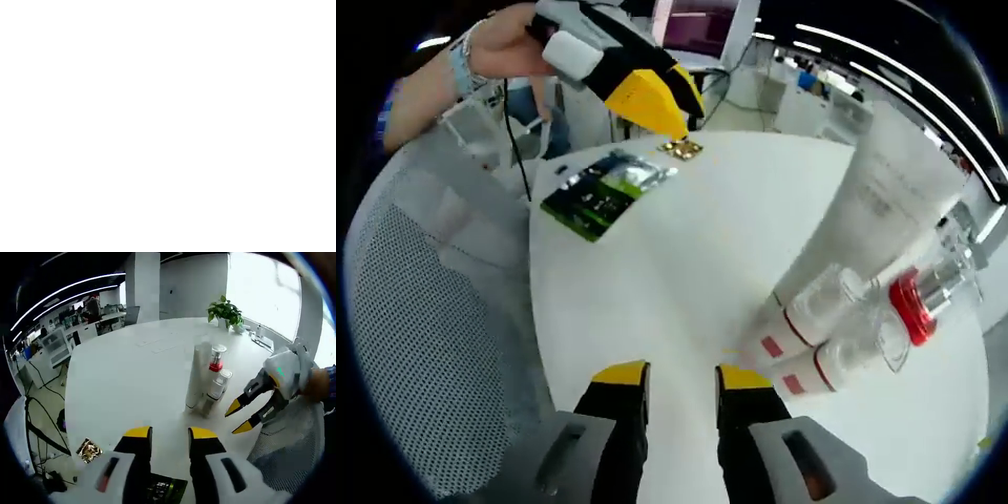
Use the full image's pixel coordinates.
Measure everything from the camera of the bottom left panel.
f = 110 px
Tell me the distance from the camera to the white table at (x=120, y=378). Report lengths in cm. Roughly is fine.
Depth: 37 cm.
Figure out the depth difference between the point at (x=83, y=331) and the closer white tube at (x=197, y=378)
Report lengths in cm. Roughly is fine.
The point at (x=83, y=331) sits 132 cm further back.
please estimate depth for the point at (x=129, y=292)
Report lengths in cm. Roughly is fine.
Depth: 217 cm.
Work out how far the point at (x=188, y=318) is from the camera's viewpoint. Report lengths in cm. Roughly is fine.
Estimated at 131 cm.
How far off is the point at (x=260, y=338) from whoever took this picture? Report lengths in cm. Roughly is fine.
That's 106 cm.
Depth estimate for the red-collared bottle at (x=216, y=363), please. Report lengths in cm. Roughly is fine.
Roughly 22 cm.
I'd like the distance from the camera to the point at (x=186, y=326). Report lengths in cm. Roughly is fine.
Roughly 94 cm.
